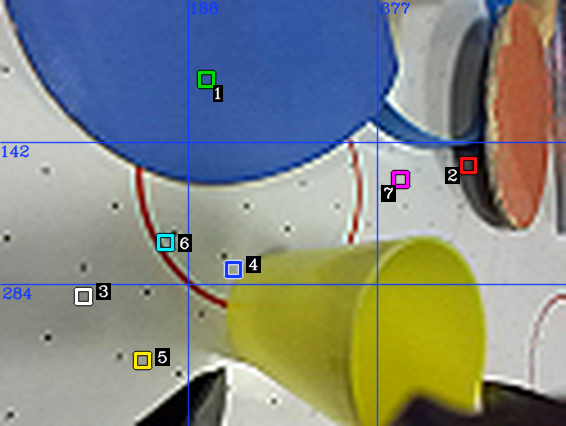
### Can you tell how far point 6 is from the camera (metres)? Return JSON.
{"value_m": 0.169}

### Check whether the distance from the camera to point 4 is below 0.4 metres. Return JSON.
{"value": true}

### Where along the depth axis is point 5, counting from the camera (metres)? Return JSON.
{"value_m": 0.161}

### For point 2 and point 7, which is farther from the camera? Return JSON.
{"value": "point 2"}

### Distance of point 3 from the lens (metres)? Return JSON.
{"value_m": 0.151}

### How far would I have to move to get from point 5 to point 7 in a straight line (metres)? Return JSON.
{"value_m": 0.176}

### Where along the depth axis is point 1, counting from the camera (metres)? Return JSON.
{"value_m": 0.166}

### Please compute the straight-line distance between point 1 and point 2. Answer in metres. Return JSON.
{"value_m": 0.210}

